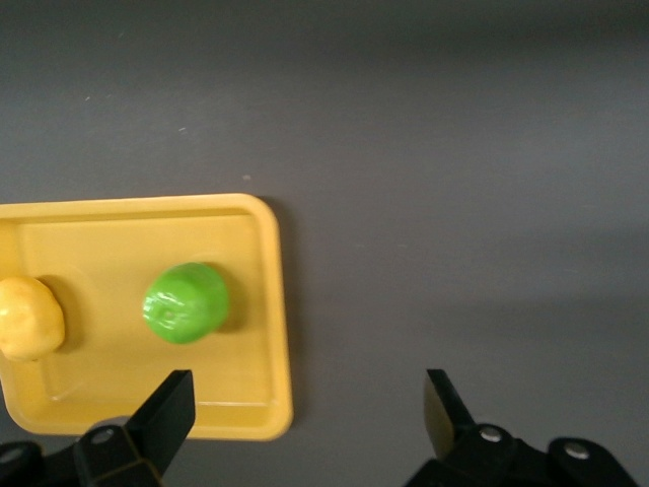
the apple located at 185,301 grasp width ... 8.0 centimeters
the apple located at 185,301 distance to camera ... 35.0 centimeters
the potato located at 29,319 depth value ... 38.8 centimeters
